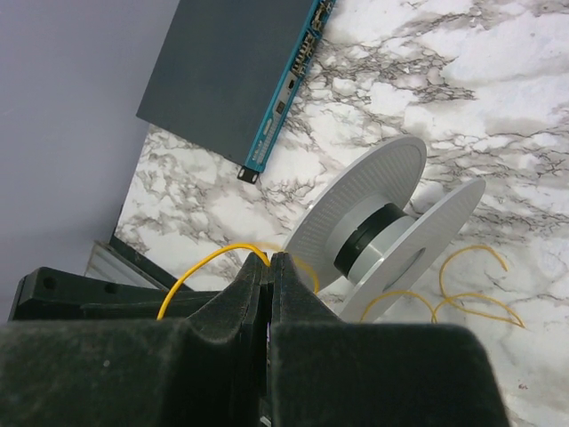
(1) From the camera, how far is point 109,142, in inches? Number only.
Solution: 26.7
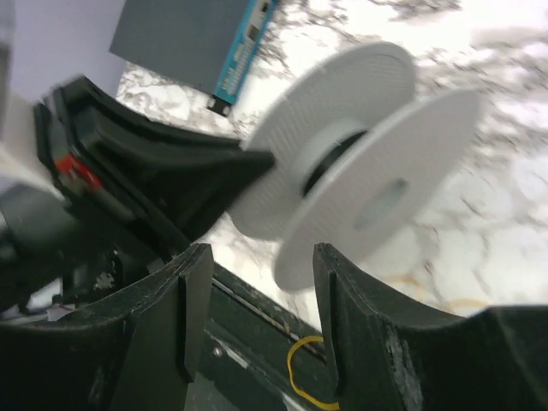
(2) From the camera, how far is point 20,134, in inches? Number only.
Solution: 5.4
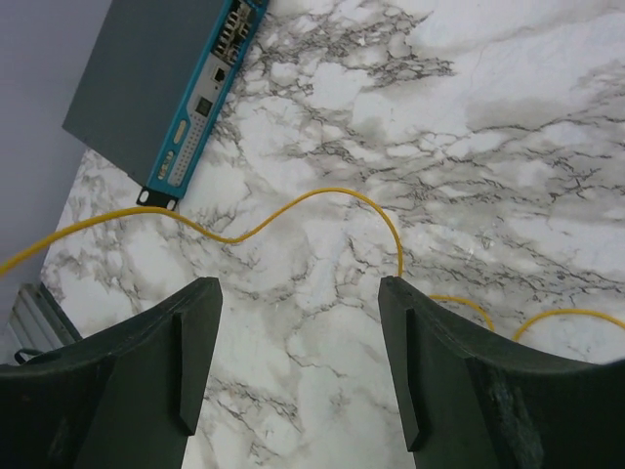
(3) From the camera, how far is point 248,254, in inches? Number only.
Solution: 13.3
